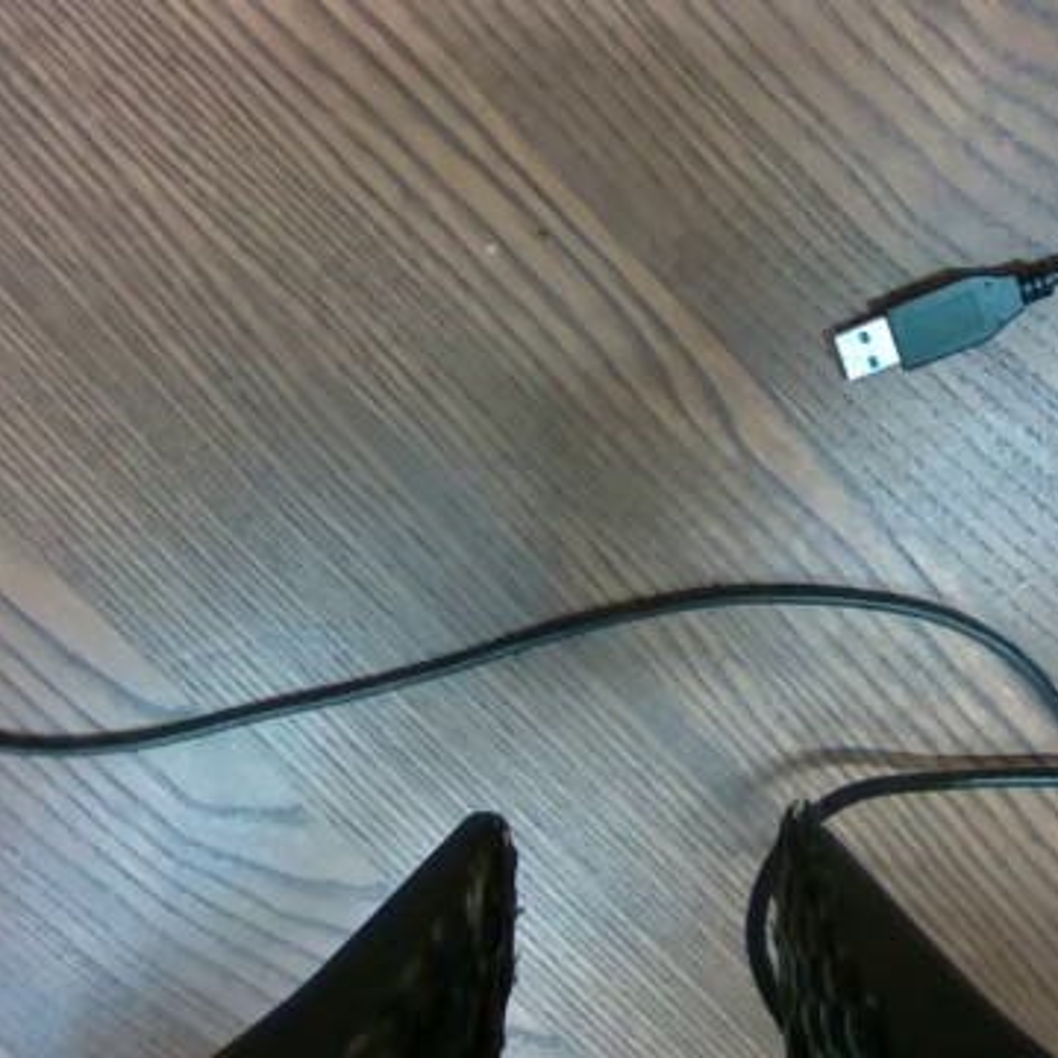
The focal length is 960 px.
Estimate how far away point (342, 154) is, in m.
0.221
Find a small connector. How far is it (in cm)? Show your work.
Location: (953, 312)
Edges: (841, 356), (1039, 282)
Size in pixels = √((1039 − 841)² + (356 − 282)²) = 211 px
Physical size ≈ 4.8 cm
Distance from the camera = focal length × physical size ÷ size in pixels = 960 × 4.8 ÷ 211 = 21.8 cm
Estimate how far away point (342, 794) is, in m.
0.252
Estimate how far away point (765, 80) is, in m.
0.214
